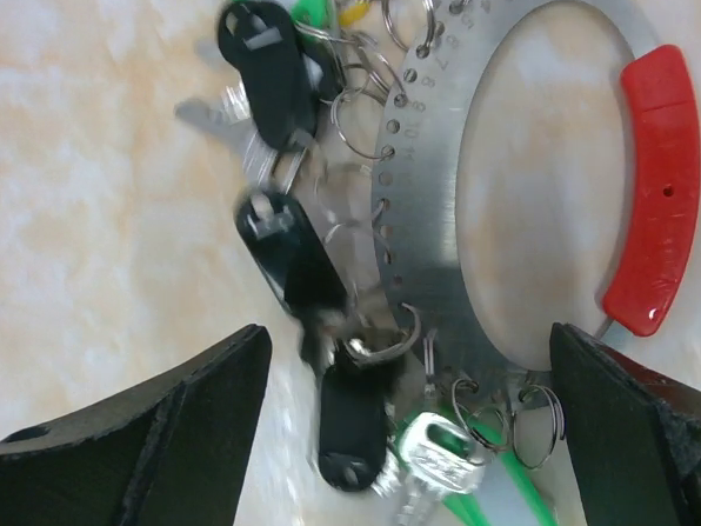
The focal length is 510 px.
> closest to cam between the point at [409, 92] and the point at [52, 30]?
The point at [409, 92].
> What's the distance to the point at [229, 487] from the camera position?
About 120 mm.
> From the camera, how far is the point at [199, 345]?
About 179 mm.
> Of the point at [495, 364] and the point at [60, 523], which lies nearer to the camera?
The point at [60, 523].
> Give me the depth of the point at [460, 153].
About 150 mm.
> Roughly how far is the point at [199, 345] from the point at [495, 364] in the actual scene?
About 99 mm.
